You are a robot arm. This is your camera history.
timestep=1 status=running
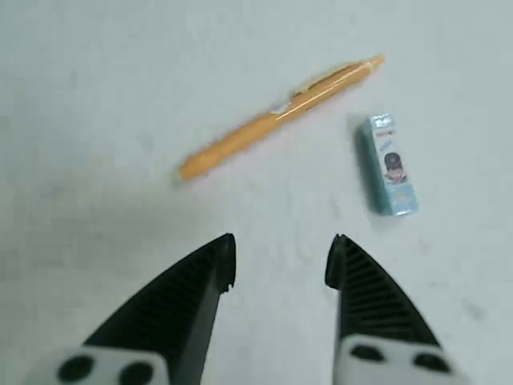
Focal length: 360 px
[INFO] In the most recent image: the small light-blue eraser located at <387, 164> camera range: 216 mm
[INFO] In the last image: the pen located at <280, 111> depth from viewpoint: 226 mm
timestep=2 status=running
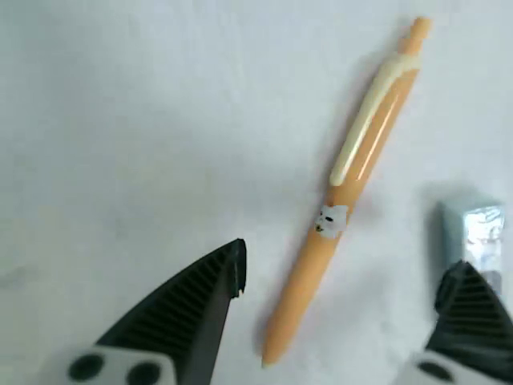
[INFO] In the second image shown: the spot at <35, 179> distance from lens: 152 mm
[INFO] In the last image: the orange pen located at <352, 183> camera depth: 148 mm
